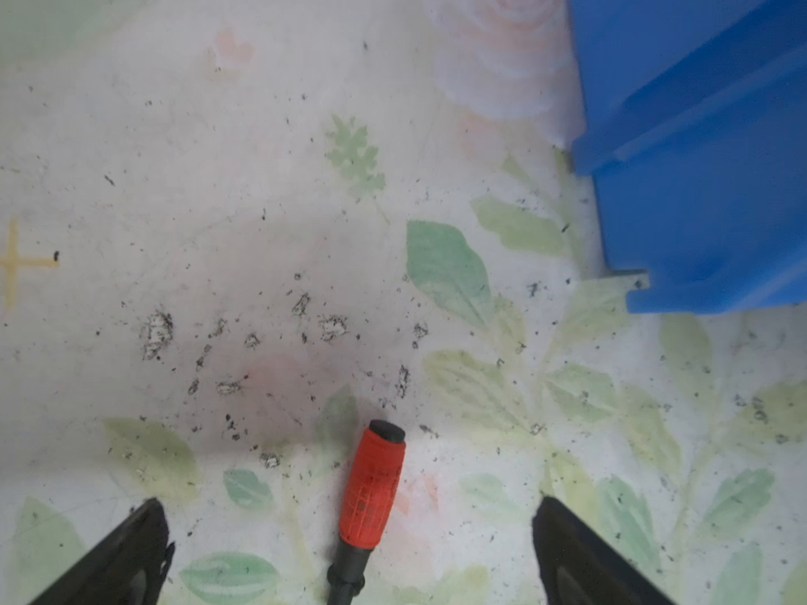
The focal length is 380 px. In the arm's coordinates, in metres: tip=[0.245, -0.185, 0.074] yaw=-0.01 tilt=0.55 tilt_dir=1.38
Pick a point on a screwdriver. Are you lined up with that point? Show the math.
Screwdriver: pixel (379, 456)
Where the gripper would land: (334, 451)
Offset right in the image ≈ 0.016 m
Offset up in the image ≈ 0.002 m
Image right, in the arm's axes = (cos(yaw), sin(yaw)) = (cos(-0.01), sin(-0.01)) = (1.000, -0.010)
Image up, in the arm's axes = (-sin(yaw), cos(yaw)) = (0.010, 1.000)
Move = offset right × image right + offset up × image up = 0.016 × (1.000, -0.010) + 0.002 × (0.010, 1.000) = (0.016, 0.002) m
Target = tip + move = (0.245, -0.185) + (0.016, 0.002) = (0.261, -0.183) m
Distance to move = √(0.016² + 0.002²) = 0.016 m
Lined up (within 0.02 m)? 0.016 < 0.02, so yes
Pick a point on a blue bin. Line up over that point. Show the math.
Blue bin: pixel (743, 151)
Where the gripper would land: (334, 451)
Offset right in the image ≈ 0.112 m
Offset up in the image ≈ 0.093 m
Image right, in the arm's axes = (cos(yaw), sin(yaw)) = (cos(-0.01), sin(-0.01)) = (1.000, -0.010)
Image up, in the arm's axes = (-sin(yaw), cos(yaw)) = (0.010, 1.000)
Move = offset right × image right + offset up × image up = 0.112 × (1.000, -0.010) + 0.093 × (0.010, 1.000) = (0.113, 0.092) m
Target = tip + move = (0.245, -0.185) + (0.113, 0.092) = (0.358, -0.093) m
Distance to move = √(0.113² + 0.092²) = 0.146 m
Lined up already (within 0.02 m)? 0.146 ≥ 0.02, so no
